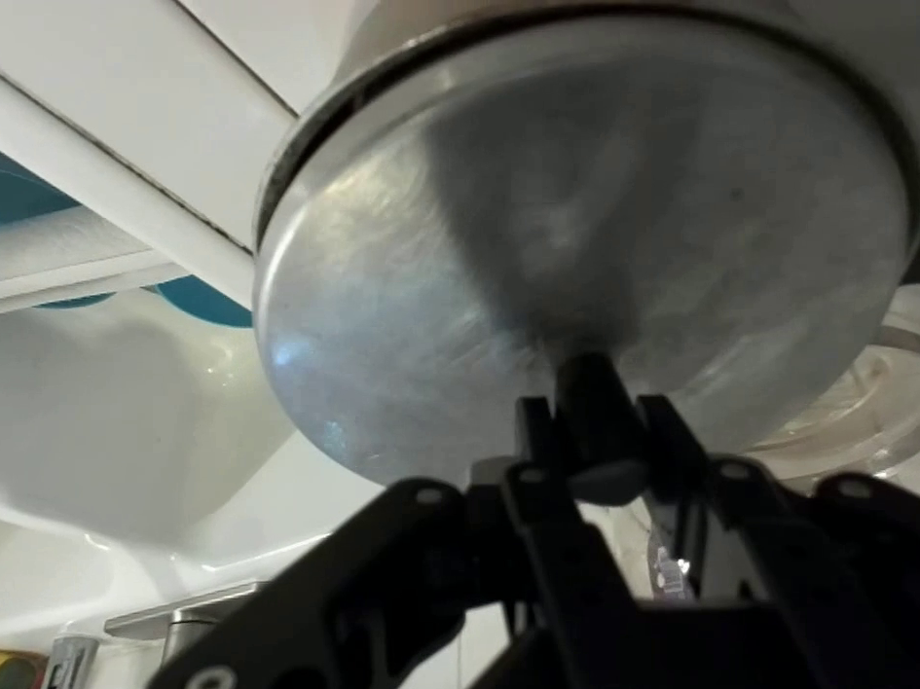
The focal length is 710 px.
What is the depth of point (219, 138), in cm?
22.3
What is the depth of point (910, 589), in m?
0.107
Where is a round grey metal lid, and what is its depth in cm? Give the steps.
Location: (617, 188)
Edge pixels: (257, 282), (910, 204)
Span in the image = sqrt((910 - 257)^2 + (282 - 204)^2) = 658 px
Physical span ≈ 14.0 cm
Depth = focal length * physical span / span in the image = 710 * 14.0 / 658 = 15.1 cm
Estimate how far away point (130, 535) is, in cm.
60.7
